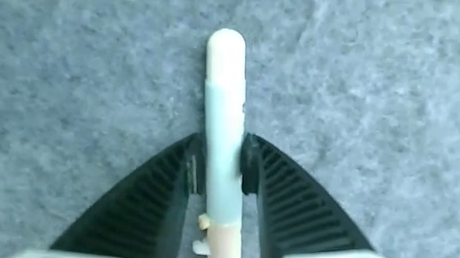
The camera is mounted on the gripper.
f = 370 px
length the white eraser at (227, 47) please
1.6 cm

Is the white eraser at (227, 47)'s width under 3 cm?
Yes

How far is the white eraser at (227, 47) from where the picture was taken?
11.0 cm

